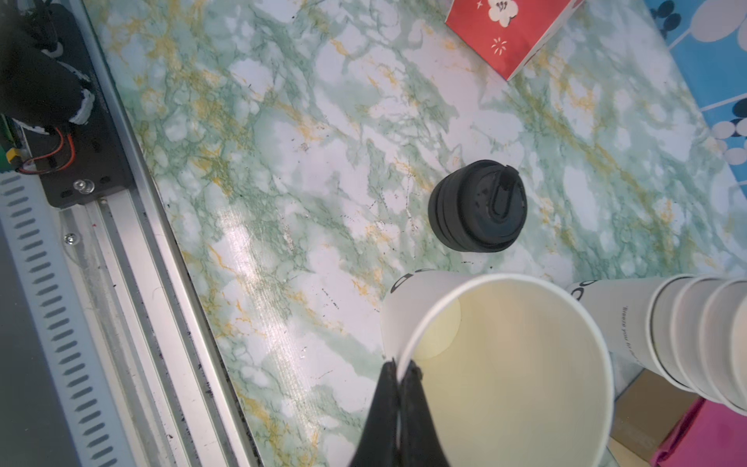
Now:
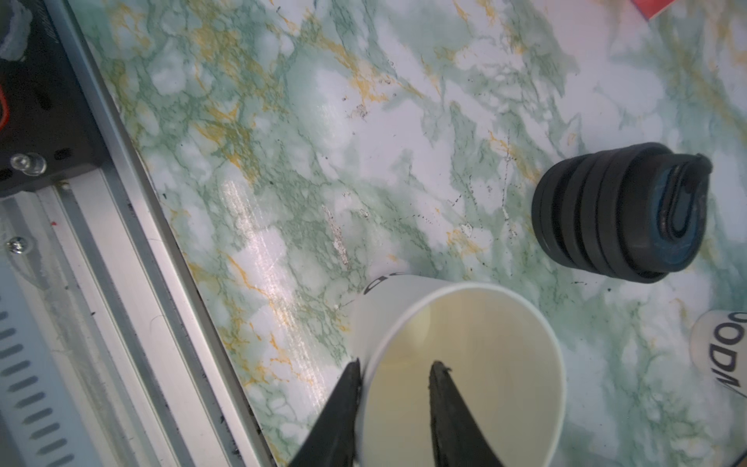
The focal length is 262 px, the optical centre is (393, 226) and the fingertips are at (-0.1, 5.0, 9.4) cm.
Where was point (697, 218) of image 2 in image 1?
[515, 206]
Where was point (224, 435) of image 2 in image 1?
[201, 378]
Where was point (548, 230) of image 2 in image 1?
[435, 223]
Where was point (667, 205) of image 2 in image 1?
[490, 199]
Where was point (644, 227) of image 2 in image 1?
[474, 212]
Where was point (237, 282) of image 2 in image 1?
[214, 263]
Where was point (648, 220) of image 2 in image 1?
[475, 208]
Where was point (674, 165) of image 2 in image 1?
[490, 173]
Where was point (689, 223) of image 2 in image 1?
[509, 210]
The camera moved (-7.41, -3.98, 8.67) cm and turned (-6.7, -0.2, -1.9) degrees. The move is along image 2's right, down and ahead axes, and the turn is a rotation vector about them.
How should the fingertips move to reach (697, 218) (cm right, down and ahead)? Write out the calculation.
In image 1: (515, 206)
Lens distortion: small
With the camera's turn undone = (515, 206) rotated by (6.7, 0.2, 1.9) degrees = (519, 179)
Disparity in x = 519 − 697 = -178 px
Pixels from centre = 519 − 393 = 126 px
Depth = (focal length × move right − pixels from centre × move ahead) / disparity = (262 × (-7.41) − 126 × 8.67) / (-178) = (-1941.42 − 1092.42) / (-178) = -3033.84 / (-178) = 17.0 cm
Right of the camera = (x − centre x) × depth / focal length = (697 − 393) × 17.0 / 262 = 19.7 cm
Down from the camera = (y − centre y) × depth / focal length = (218 − 226) × 17.0 / 262 = -0.5 cm
Offset = (right, down, depth) − fingertips = (19.7, -0.5, 17.0) − (-0.1, 5.0, 9.4) = (19.8, -5.5, 7.6) cm
If I closed now, would that point be between the fingertips? no
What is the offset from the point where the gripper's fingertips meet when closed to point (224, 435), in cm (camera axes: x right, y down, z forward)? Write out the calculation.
In image 1: (201, 378)
Lens distortion: small
With the camera's turn undone = (201, 378) rotated by (6.7, 0.2, 1.9) degrees = (209, 333)
Disparity in y = 333 − 435 = -102 px
Pixels from centre = 333 − 226 = 107 px
Depth = (focal length × move down − pixels from centre × move ahead) / disparity = (262 × (-3.98) − 107 × 8.67) / (-102) = (-1042.76 − 927.69) / (-102) = -1970.45 / (-102) = 19.3 cm
Right of the camera ≈ -12.6 cm
Down from the camera ≈ 14.5 cm
Offset = (right, down, depth) − fingertips = (-12.6, 14.5, 19.3) − (-0.1, 5.0, 9.4) = (-12.5, 9.5, 9.9) cm
If I closed now, would that point be between the fingertips? no
